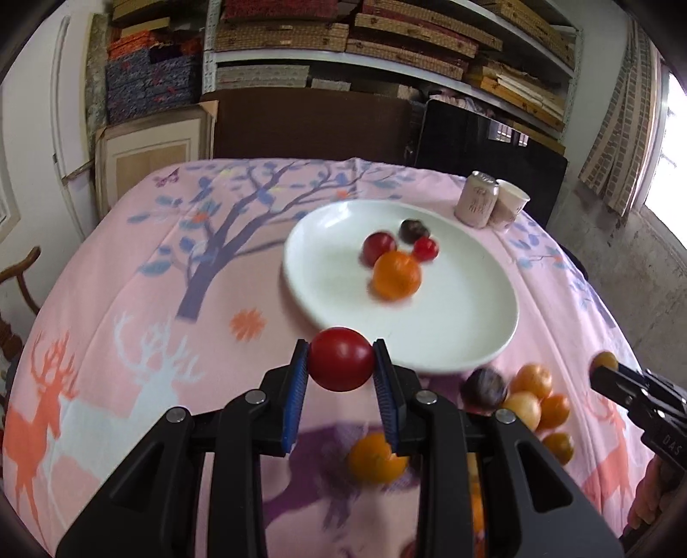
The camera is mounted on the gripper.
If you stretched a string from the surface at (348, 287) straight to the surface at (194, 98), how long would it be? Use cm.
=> 118.0
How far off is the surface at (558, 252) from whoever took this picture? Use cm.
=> 38.3
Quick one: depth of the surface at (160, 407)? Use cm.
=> 14.8
